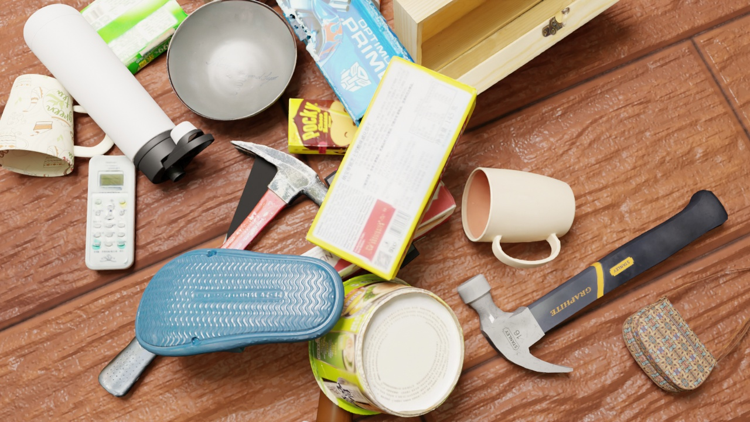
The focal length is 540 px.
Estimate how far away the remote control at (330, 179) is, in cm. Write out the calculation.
Edges: (332, 171), (411, 261)
True size across the line of sight ≈ 12.3 cm
Size in pixels = √((411 − 332)² + (261 − 171)²) = 120 px
Depth = focal length × true size ÷ size in pixels = 540 × 12.3 ÷ 120 = 55.4 cm
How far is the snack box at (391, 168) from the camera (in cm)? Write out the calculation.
Edges: (441, 73), (350, 262)
True size across the line of sight ≈ 20.5 cm
Size in pixels = √((441 − 350)² + (262 − 73)²) = 210 px
Depth = focal length × true size ÷ size in pixels = 540 × 20.5 ÷ 210 = 52.7 cm
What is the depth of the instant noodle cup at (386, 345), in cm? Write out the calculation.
Edges: (308, 346), (464, 346)
True size across the line of sight ≈ 15.6 cm
Size in pixels = 464 − 308 = 156 px
Depth = focal length × true size ÷ size in pixels = 540 × 15.6 ÷ 156 = 54.0 cm
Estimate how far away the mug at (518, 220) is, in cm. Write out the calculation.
Edges: (461, 217), (574, 217)
True size across the line of sight ≈ 12.4 cm
Size in pixels = 574 − 461 = 113 px
Depth = focal length × true size ÷ size in pixels = 540 × 12.4 ÷ 113 = 59.3 cm
